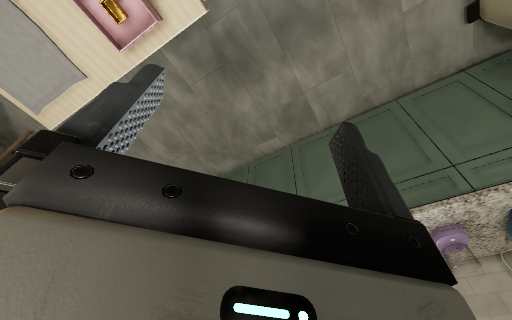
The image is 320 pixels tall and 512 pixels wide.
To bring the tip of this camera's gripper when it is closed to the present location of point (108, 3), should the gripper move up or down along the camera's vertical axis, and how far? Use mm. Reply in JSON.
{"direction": "up", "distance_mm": 301}

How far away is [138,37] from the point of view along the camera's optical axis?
0.543 m

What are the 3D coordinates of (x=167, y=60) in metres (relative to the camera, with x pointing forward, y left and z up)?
(1.416, 0.527, 0.593)

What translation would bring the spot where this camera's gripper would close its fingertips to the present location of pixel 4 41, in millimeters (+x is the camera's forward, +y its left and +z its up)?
(420, 602, 252)

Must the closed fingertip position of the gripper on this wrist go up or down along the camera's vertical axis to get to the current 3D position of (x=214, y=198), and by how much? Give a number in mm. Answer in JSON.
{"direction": "down", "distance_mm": 42}

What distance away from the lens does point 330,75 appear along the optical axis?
1443mm

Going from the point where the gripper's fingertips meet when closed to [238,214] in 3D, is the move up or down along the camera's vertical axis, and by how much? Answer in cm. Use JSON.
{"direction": "down", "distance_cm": 4.5}

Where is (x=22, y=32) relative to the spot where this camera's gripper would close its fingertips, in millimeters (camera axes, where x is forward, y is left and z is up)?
(406, 545, 266)

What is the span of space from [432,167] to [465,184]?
13.7 centimetres

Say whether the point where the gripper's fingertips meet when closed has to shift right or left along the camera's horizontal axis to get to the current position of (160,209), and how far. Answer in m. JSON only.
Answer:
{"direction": "left", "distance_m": 0.021}

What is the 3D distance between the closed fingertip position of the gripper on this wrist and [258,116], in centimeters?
152.1

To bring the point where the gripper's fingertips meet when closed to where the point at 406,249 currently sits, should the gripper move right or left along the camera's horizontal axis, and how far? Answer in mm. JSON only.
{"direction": "right", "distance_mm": 44}

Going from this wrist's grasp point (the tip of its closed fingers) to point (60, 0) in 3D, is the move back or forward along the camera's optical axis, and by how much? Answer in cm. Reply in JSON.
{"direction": "forward", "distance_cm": 36.4}

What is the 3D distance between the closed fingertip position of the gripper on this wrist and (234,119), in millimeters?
1547

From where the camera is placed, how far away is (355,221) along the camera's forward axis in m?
0.070

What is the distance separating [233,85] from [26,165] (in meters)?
1.519

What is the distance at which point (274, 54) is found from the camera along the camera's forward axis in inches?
54.08

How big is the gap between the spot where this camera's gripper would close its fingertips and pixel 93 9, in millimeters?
588

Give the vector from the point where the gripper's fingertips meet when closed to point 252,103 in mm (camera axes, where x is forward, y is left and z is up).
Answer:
(1433, 23, 345)

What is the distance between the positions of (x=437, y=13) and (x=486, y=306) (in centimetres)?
138.7
